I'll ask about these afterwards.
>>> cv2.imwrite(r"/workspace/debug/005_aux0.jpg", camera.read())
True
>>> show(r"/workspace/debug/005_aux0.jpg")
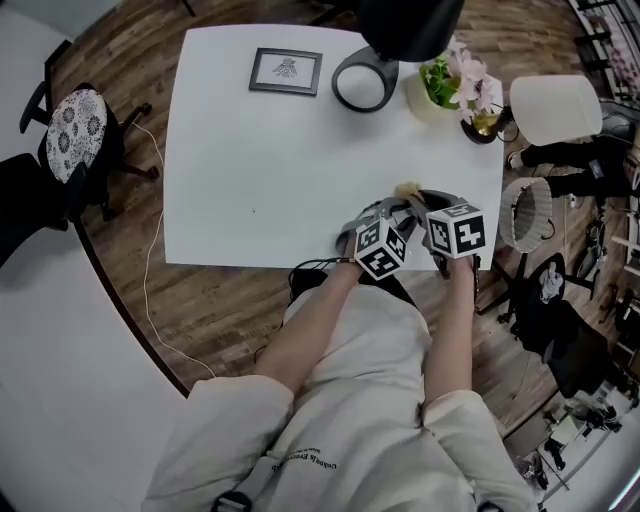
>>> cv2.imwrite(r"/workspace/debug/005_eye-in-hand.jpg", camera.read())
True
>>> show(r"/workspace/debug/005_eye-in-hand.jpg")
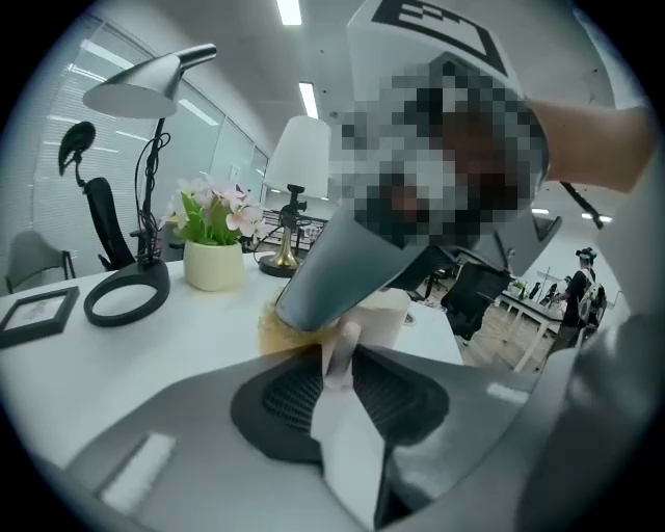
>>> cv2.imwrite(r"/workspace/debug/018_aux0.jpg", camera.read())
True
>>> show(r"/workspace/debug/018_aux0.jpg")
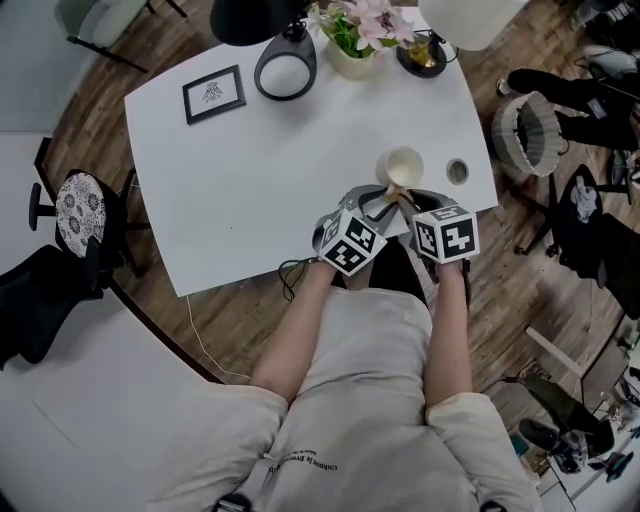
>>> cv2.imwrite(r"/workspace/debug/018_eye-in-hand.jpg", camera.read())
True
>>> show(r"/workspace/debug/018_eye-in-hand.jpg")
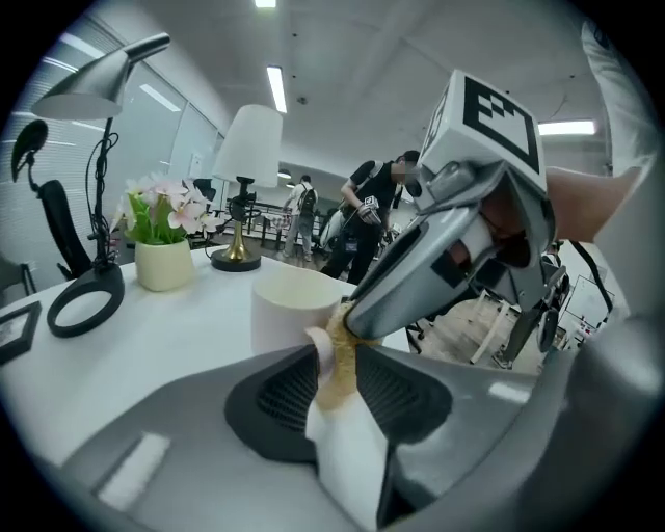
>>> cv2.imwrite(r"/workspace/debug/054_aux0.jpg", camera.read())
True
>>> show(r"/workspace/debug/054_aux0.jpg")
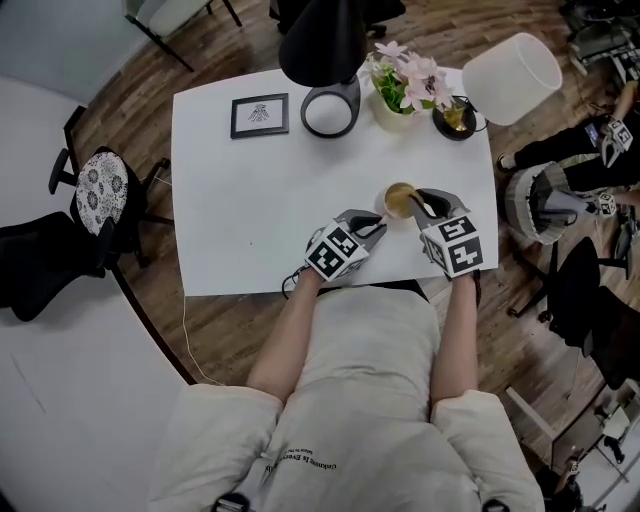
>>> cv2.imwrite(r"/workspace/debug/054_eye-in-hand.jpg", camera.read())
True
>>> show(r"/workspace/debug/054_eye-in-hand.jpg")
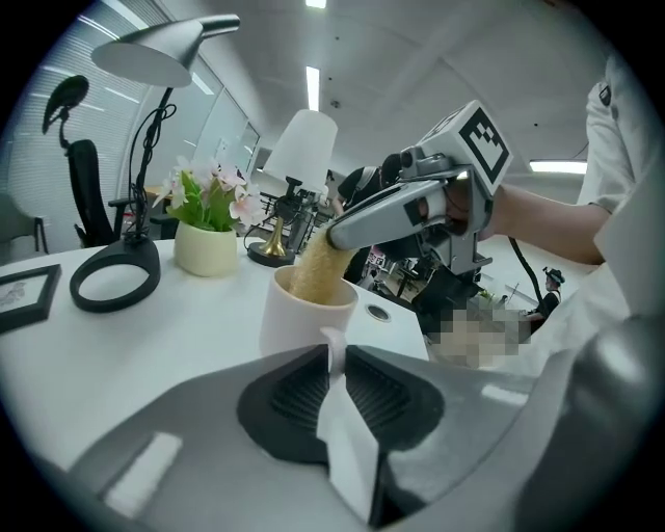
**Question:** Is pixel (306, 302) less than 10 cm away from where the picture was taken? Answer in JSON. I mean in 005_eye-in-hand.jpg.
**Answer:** {"value": true}

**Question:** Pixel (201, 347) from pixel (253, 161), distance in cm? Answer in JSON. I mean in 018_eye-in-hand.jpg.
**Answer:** {"value_cm": 33.6}

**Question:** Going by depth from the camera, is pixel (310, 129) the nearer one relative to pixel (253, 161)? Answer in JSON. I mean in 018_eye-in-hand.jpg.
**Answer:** {"value": false}

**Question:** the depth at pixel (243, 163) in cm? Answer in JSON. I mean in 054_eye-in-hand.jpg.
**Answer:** {"value_cm": 287.6}

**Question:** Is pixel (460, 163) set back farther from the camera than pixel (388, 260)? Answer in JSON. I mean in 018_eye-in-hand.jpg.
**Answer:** {"value": false}

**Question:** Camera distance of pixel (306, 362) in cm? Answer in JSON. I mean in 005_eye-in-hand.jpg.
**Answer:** {"value_cm": 6.1}

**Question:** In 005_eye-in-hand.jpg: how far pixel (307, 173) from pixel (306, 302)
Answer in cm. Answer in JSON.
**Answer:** {"value_cm": 31.6}

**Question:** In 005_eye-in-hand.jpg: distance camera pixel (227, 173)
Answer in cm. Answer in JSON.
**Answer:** {"value_cm": 215.9}

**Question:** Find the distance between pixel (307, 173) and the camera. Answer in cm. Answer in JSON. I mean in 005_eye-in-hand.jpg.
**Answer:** {"value_cm": 30.3}

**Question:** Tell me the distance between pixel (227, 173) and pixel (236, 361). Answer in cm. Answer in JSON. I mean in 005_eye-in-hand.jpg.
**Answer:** {"value_cm": 318.4}

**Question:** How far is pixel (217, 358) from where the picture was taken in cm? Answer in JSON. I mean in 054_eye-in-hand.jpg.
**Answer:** {"value_cm": 12.0}

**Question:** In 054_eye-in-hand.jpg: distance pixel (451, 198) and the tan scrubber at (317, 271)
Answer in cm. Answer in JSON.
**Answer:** {"value_cm": 13.3}

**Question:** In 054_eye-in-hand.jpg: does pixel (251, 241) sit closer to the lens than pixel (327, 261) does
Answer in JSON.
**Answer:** {"value": false}

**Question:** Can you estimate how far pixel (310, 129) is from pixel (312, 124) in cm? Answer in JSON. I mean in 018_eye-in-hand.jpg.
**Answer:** {"value_cm": 13.0}

